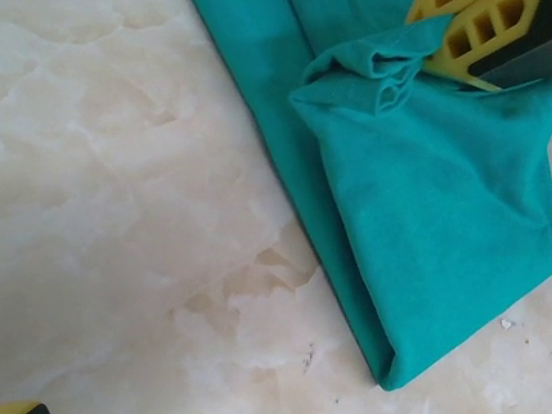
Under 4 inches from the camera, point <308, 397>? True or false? false
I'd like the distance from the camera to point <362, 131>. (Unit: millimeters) 203 millimeters
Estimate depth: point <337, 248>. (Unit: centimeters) 21.8 centimeters
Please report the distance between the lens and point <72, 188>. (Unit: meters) 0.179 meters
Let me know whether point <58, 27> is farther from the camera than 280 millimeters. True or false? false
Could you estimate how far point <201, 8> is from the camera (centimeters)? 23.7 centimeters
